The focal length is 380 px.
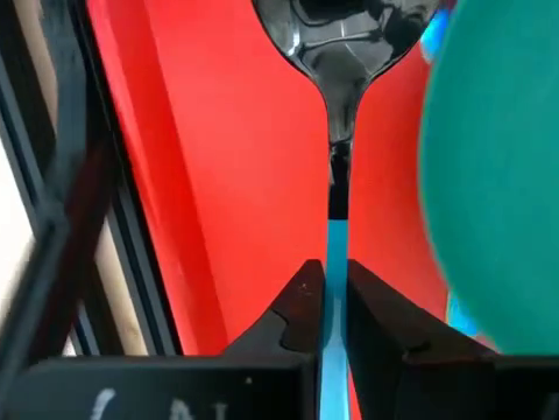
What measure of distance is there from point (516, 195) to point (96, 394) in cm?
18.9

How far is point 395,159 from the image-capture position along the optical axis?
0.192 m

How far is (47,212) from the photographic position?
0.563ft

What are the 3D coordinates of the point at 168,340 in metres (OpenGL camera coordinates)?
(-0.069, -0.081, -0.235)

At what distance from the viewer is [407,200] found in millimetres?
195

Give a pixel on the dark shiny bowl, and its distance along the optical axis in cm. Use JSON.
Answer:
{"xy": [342, 42], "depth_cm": 8.2}

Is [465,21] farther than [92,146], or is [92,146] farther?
[92,146]

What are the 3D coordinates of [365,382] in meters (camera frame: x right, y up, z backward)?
(0.017, -0.034, -0.074)

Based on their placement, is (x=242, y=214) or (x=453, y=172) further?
(x=242, y=214)

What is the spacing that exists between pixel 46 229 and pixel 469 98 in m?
0.194

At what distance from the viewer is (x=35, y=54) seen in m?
0.222

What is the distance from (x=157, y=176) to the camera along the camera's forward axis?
8.23 inches

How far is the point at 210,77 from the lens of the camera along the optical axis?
0.204 m

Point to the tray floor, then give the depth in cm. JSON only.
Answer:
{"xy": [219, 175], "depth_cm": 21.8}

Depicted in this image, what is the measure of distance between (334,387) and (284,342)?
3.3 cm

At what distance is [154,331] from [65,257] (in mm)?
95

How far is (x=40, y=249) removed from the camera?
0.163m

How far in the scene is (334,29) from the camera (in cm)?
8.1

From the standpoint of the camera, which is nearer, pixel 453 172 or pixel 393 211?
pixel 453 172
